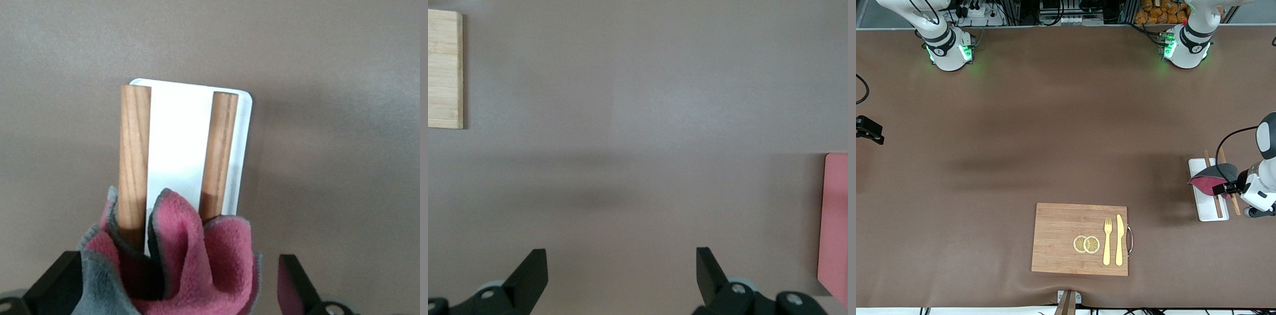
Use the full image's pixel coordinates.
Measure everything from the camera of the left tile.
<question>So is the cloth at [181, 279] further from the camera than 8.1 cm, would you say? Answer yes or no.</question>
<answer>yes</answer>
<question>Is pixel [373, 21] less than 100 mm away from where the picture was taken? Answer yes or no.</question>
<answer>no</answer>
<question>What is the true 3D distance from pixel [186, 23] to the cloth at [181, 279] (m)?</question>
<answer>0.208 m</answer>
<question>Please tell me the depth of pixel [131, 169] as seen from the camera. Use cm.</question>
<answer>16.5 cm</answer>
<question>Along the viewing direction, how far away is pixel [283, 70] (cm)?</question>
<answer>28.5 cm</answer>
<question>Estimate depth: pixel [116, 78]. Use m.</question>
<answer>0.286 m</answer>
